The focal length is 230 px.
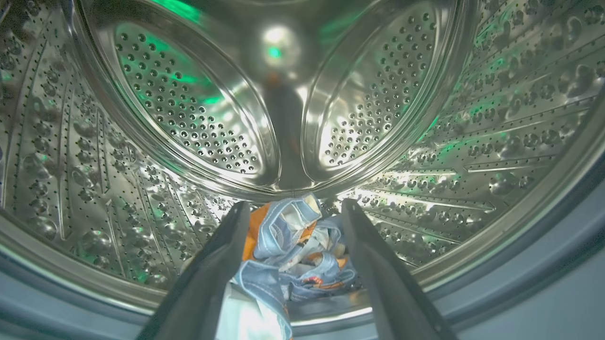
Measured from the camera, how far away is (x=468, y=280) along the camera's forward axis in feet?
0.525

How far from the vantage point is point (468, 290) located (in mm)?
157

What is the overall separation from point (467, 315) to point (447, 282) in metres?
0.023

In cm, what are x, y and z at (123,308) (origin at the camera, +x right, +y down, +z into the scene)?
(-11.7, 9.2, 14.9)

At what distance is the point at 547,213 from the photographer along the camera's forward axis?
0.427 feet

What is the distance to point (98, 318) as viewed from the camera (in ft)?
0.455

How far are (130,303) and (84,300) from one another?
2.6 centimetres

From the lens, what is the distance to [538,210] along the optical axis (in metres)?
0.135

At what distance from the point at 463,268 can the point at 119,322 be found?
23.5cm

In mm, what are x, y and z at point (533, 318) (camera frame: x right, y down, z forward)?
(125, 81, 120)

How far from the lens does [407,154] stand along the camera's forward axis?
1.185ft

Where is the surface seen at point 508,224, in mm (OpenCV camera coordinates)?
(134, 36, 149)

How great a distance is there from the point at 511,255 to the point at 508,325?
0.040m

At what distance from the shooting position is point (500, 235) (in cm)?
15.2

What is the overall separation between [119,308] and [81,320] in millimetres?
20

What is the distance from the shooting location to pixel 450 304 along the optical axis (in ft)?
0.526

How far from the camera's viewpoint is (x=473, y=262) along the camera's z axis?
6.35 inches
